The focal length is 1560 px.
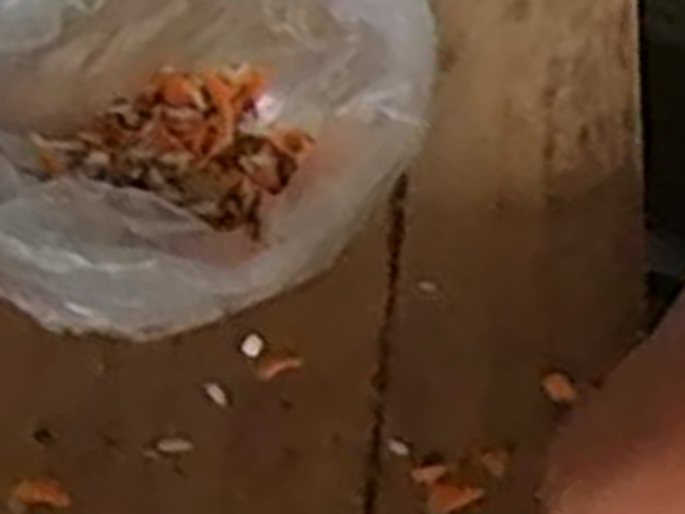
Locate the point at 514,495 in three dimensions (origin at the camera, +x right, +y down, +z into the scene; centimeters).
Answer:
(5.0, 6.9, 45.6)

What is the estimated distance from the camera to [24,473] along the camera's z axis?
46.5 centimetres

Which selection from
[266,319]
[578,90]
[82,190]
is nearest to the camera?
[82,190]

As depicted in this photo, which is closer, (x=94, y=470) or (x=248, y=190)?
(x=94, y=470)

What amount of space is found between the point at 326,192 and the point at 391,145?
2.7 cm

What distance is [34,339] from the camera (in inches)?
19.37

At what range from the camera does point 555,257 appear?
52.5cm

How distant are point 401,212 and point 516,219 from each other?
3.9 cm

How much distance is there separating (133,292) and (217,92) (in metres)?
0.12

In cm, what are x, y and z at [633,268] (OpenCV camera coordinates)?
(9.7, 0.4, 52.5)

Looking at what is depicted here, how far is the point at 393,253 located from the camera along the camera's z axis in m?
0.53

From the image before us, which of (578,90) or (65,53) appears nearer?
(65,53)

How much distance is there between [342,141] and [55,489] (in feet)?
0.46

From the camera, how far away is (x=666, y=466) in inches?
11.10

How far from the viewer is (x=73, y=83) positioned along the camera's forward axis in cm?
53.7

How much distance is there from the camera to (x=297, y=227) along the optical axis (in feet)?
1.57

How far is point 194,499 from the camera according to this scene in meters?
0.46

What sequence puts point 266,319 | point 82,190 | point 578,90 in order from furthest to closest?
point 578,90, point 266,319, point 82,190

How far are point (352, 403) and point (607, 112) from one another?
161 millimetres

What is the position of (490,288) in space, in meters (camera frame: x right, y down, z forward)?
(0.048, 0.010, 0.512)

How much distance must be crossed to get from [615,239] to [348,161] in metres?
0.10

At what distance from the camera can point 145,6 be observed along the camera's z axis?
521 millimetres

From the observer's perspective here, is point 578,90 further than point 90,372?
Yes
